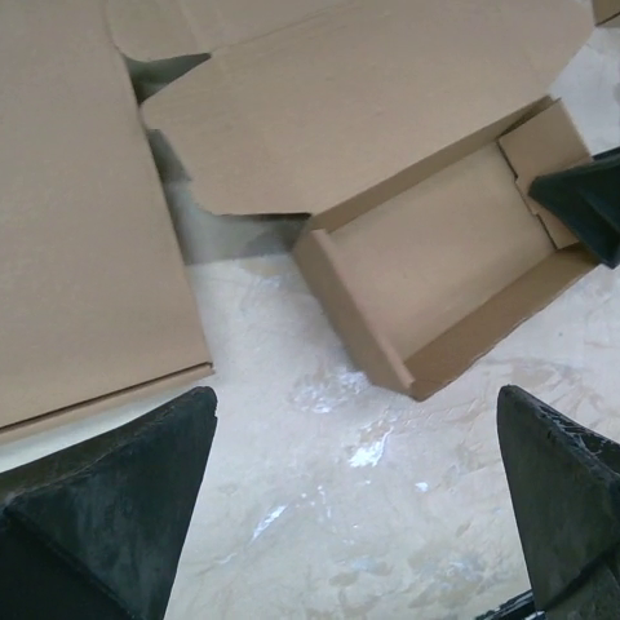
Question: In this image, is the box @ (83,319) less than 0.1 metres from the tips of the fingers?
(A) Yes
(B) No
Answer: (B)

